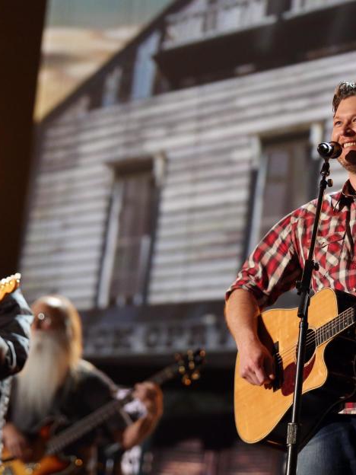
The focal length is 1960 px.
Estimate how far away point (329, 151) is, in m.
6.30
